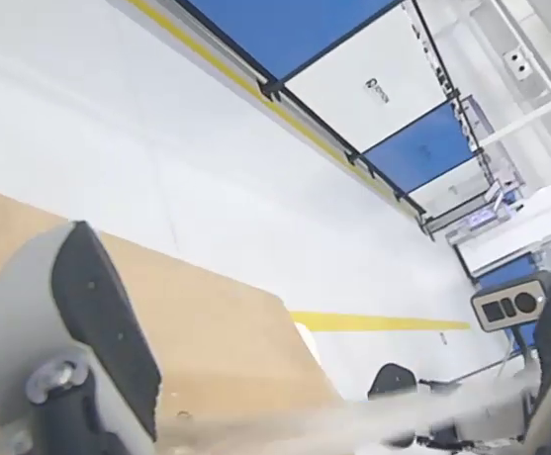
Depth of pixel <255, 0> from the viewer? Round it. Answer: 253 cm.
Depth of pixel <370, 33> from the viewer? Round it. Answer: 295 cm.
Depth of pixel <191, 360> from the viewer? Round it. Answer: 29 cm.
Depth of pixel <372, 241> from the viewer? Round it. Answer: 358 cm.
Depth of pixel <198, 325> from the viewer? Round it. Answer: 31 cm.
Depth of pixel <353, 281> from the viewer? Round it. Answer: 285 cm.
